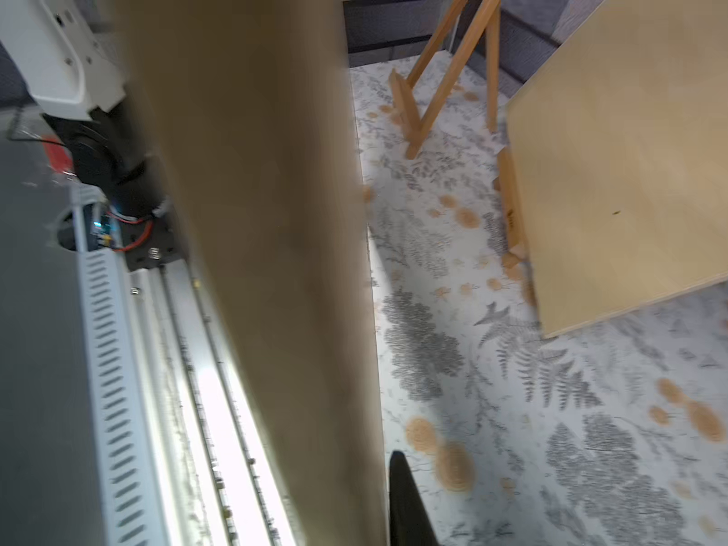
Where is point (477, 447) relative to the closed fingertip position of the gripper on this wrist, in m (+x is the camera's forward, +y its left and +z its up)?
(0.213, -0.114, -0.114)

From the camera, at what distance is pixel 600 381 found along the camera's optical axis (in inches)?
14.09

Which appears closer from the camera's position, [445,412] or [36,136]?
[445,412]

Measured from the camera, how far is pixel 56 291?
0.328 meters

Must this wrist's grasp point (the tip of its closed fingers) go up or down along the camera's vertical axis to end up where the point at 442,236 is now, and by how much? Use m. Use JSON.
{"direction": "up", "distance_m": 0.099}

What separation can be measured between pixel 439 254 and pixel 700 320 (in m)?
0.377

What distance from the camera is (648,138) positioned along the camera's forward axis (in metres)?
0.314

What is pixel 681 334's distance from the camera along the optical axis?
1.328ft

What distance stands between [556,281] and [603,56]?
299 millimetres

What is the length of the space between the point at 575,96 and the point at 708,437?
42.0 centimetres

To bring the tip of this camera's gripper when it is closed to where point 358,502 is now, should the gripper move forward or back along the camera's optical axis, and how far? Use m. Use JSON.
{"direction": "back", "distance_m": 0.030}

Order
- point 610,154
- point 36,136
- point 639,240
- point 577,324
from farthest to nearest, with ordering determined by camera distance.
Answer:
point 36,136 → point 610,154 → point 577,324 → point 639,240

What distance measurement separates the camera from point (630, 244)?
0.957 feet

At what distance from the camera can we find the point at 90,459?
0.866ft

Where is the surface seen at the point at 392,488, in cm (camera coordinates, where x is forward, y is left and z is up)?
(7.1, -0.7, -4.7)

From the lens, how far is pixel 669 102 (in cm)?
31.0

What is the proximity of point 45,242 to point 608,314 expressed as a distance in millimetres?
602

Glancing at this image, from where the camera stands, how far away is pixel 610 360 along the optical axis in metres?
0.372

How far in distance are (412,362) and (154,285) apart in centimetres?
30.1

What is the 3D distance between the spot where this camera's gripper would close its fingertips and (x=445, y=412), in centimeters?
25.4

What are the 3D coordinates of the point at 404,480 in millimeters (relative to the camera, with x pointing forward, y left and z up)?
(72, -10, -46)

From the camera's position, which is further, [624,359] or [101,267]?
[624,359]

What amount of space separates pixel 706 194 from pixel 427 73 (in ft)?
1.686

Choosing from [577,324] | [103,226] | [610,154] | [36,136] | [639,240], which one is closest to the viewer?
[639,240]

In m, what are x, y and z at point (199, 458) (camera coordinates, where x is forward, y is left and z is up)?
(0.275, 0.148, -0.156)

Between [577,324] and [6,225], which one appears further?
[6,225]

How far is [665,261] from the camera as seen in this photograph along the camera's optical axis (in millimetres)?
263
